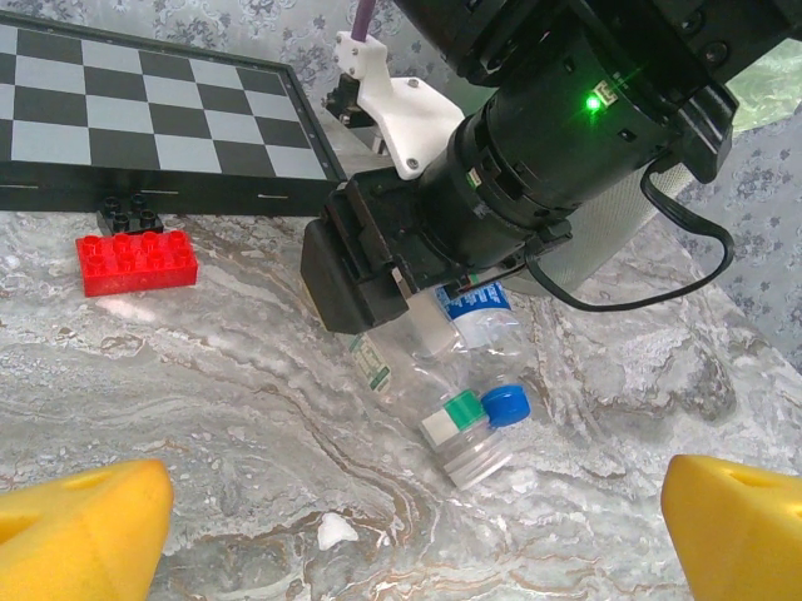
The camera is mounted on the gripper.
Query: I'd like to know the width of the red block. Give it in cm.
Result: roughly 3.5 cm
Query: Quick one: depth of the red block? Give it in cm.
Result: roughly 30.0 cm
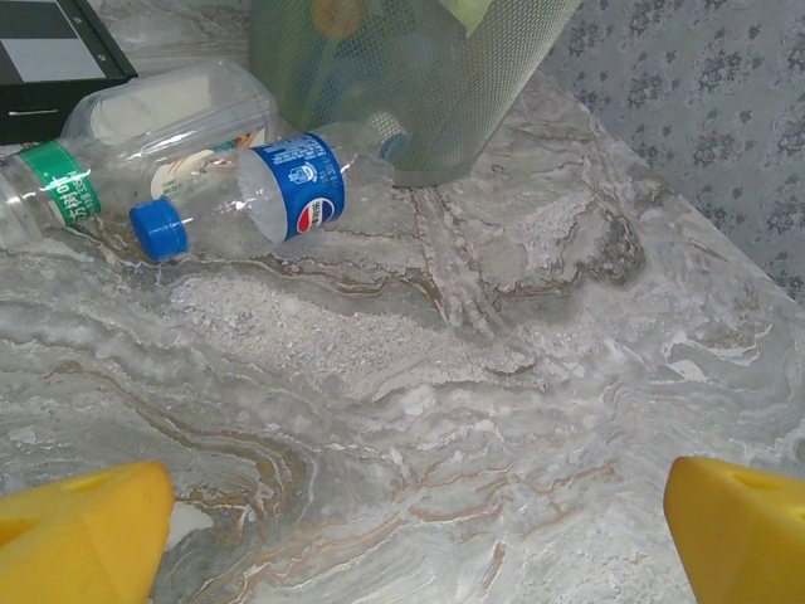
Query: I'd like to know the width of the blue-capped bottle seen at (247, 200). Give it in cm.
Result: roughly 5.7 cm
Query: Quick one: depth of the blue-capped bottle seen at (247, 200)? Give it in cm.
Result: roughly 27.6 cm
